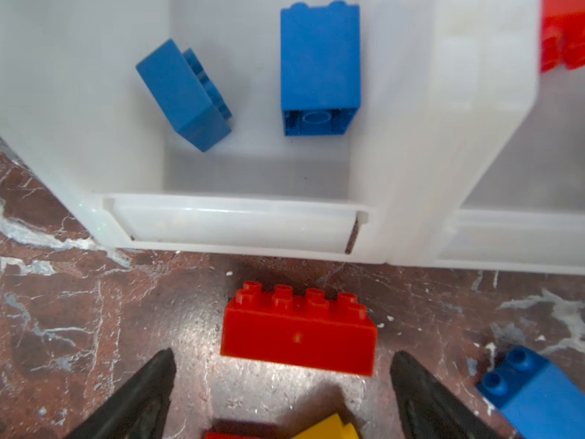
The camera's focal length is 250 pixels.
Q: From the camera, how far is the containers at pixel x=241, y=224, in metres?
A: About 0.09 metres
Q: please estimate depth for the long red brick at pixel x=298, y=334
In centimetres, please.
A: About 10 centimetres
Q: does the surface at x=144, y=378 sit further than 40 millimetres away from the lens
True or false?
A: True
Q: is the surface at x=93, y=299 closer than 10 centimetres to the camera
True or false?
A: False
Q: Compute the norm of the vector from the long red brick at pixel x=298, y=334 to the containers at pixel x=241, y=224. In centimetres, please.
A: About 5 centimetres
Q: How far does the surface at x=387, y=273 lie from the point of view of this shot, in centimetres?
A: About 13 centimetres
